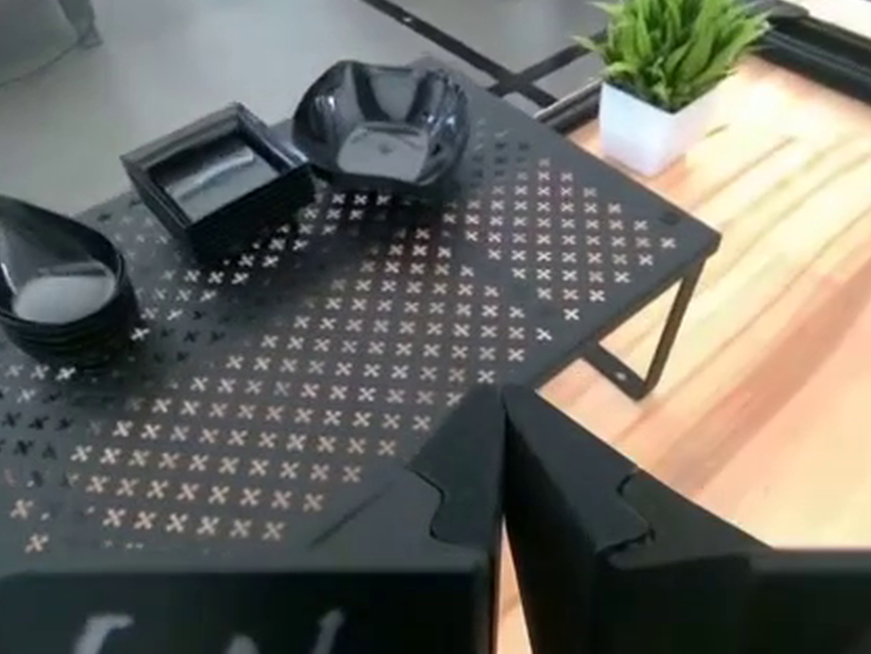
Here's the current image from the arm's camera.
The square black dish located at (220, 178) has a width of 2.5 inches.
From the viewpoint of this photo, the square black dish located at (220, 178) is 12.2 inches away.
